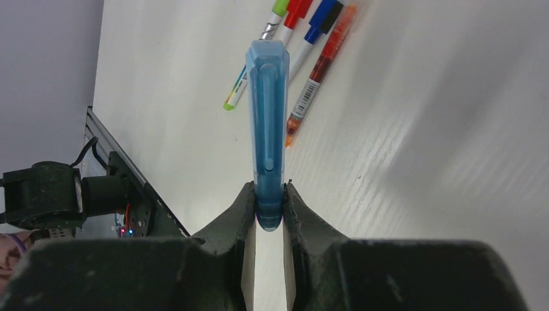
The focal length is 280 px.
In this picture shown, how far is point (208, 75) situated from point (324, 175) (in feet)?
0.593

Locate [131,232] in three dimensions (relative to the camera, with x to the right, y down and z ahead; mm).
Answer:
(-229, 124, 452)

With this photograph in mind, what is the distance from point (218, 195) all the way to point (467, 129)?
0.231 meters

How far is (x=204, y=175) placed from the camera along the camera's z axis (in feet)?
1.045

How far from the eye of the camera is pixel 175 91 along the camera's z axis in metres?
0.361

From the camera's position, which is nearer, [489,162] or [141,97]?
[489,162]

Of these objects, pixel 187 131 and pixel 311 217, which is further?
pixel 187 131

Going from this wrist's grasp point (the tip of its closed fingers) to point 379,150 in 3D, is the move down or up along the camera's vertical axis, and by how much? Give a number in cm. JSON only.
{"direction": "up", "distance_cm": 2.1}

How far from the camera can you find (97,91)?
0.596m

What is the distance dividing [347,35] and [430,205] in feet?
0.405

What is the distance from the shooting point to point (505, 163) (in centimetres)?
13.7

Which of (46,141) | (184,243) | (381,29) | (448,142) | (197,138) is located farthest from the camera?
(46,141)

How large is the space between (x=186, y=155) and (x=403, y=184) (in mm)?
258

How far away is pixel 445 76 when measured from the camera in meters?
0.154

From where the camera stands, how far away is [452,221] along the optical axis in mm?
153

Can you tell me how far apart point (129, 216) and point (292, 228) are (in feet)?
1.471

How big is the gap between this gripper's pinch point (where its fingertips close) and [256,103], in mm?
67

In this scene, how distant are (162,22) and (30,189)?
0.279 metres

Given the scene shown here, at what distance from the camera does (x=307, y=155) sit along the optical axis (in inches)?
8.65

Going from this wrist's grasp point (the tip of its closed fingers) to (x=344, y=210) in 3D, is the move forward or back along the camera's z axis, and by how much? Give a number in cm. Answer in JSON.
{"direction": "forward", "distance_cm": 4.9}

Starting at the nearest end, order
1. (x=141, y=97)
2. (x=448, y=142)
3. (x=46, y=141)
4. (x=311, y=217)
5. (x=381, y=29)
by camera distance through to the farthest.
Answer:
1. (x=311, y=217)
2. (x=448, y=142)
3. (x=381, y=29)
4. (x=141, y=97)
5. (x=46, y=141)

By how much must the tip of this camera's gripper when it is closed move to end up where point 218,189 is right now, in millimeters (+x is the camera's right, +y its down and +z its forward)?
(-57, 19, 153)

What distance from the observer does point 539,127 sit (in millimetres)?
128

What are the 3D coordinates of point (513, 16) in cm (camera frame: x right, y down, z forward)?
(11.6, -6.7, 13.4)

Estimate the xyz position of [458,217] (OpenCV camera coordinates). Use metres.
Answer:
(0.101, 0.033, 0.151)

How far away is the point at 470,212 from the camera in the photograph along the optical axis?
14.7 cm
